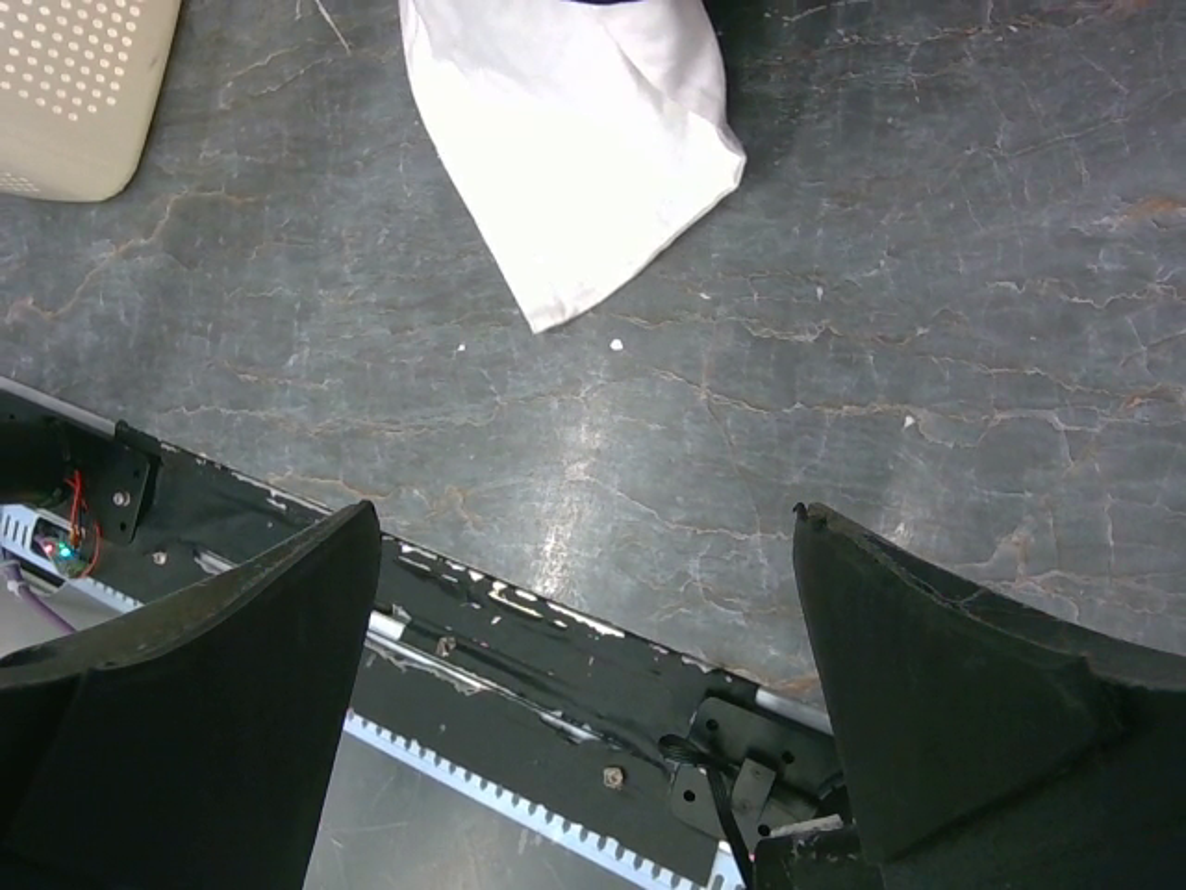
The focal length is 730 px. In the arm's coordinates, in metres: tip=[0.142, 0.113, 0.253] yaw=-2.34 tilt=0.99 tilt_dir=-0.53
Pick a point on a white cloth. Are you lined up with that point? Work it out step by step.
White cloth: pixel (575, 115)
Going straight down, the gripper lands at: (747, 506)
Gap right in the image ≈ -0.079 m
Gap up in the image ≈ 0.203 m
Image right, in the arm's axes = (cos(yaw), sin(yaw)) = (cos(-2.34), sin(-2.34)) = (-0.696, -0.718)
Image up, in the arm's axes = (-sin(yaw), cos(yaw)) = (0.718, -0.696)
Move = gap right · image right + gap up · image up = -0.079 · (-0.696, -0.718) + 0.203 · (0.718, -0.696) = (0.201, -0.085) m
Goal = tip + move = (0.142, 0.113) + (0.201, -0.085) = (0.343, 0.028) m
Length of the move = √(0.201² + (-0.085)²) = 0.218 m
Lined up (within 0.02 m)? 0.218 ≥ 0.02, so no
